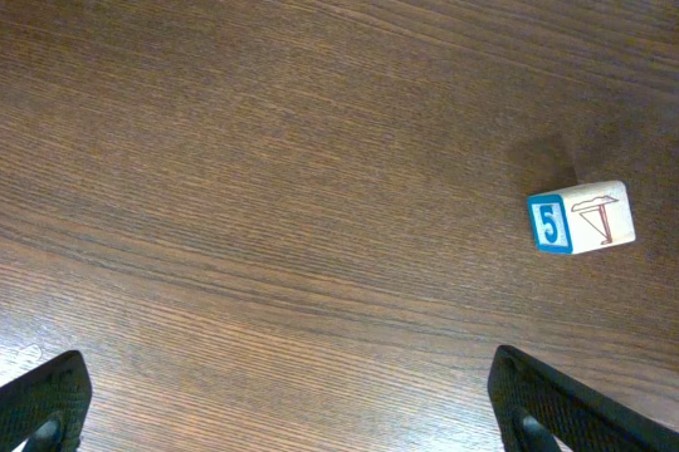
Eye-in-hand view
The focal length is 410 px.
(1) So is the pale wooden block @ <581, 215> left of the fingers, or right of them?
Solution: Right
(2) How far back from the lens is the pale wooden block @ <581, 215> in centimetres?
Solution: Around 19.3 centimeters
